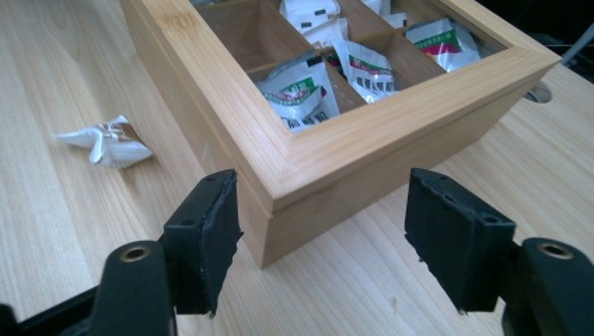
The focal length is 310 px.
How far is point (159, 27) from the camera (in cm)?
16.0
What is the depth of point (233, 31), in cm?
22.1
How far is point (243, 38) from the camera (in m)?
0.231
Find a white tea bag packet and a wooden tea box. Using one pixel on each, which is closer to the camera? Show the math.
White tea bag packet: at (109, 137), depth: about 18.7 cm
Wooden tea box: at (318, 171), depth: about 12.1 cm
Depths: 12.1 < 18.7
Answer: wooden tea box
